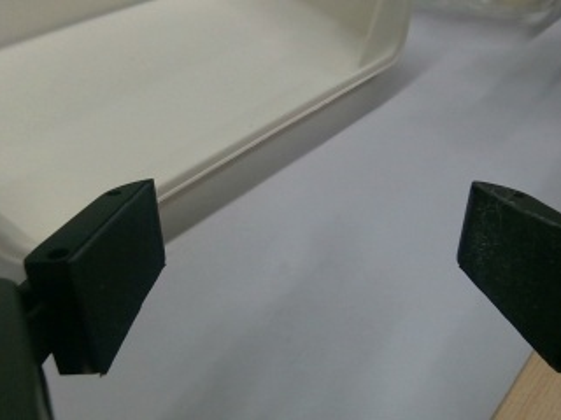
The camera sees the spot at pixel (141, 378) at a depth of 14.1 centimeters.
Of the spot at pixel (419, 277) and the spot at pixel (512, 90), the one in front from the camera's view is the spot at pixel (419, 277).
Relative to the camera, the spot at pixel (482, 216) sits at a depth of 9.2 centimeters.
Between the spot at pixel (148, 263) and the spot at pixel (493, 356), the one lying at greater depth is the spot at pixel (493, 356).
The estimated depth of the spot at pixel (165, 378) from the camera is 14.1 centimeters.
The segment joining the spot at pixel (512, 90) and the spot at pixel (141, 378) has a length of 28.5 centimeters.
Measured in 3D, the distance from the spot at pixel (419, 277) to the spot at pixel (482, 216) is 8.6 centimeters.
